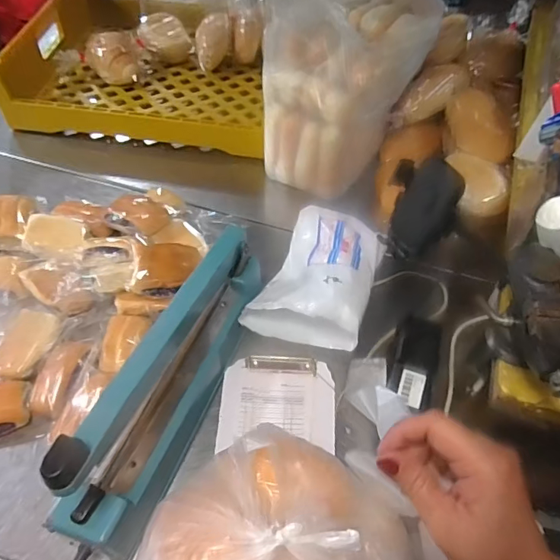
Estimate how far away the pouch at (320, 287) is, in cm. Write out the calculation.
Endpoints: (332, 209), (293, 343)
True span ≈ 20.9 cm
Span in the image = sqrt((332 - 293)^2 + (343 - 209)^2) = 140 px
Focal length ≈ 460 px
Distance from the camera = focal length * true span / span in the image = 460 * 20.9 / 140 = 68.7 cm
